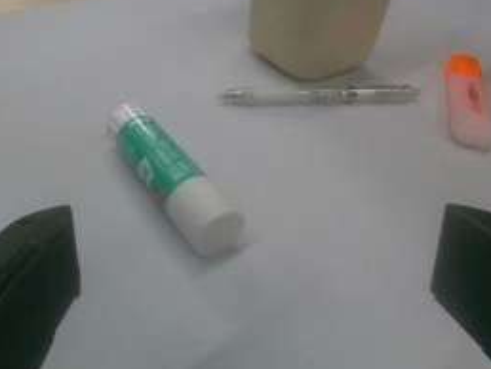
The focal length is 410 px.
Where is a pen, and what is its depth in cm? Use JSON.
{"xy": [385, 94], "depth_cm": 29.2}
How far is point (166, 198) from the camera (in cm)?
18.5
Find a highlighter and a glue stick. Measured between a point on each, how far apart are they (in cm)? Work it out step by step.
Highlighter: pixel (474, 130), depth ≈ 26.0 cm
Glue stick: pixel (204, 215), depth ≈ 17.2 cm
Gap across the image ≈ 17.6 cm
Depth gap = 26.0 − 17.2 = 8.8 cm
Straight-line distance = √(gap across the image² + depth gap²) = √(17.6² + 8.8²) = 19.7 cm
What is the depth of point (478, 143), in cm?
26.2
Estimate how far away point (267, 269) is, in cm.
18.4
